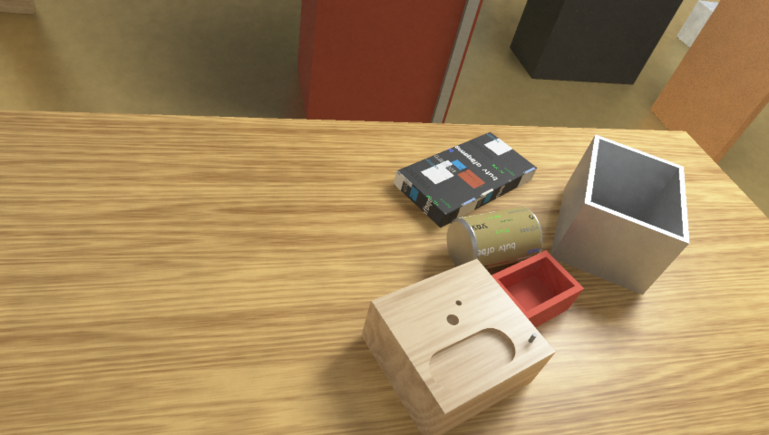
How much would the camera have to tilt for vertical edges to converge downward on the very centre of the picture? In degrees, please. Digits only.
45

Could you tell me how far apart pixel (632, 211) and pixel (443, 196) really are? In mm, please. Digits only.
334

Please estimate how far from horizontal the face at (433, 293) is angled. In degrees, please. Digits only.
0

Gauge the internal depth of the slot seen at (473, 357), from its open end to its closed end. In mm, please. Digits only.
7

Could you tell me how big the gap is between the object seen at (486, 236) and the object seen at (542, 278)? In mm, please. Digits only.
6

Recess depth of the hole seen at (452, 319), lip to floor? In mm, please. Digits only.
8

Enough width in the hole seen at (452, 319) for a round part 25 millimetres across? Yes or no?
No

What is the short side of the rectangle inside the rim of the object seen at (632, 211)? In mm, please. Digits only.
123

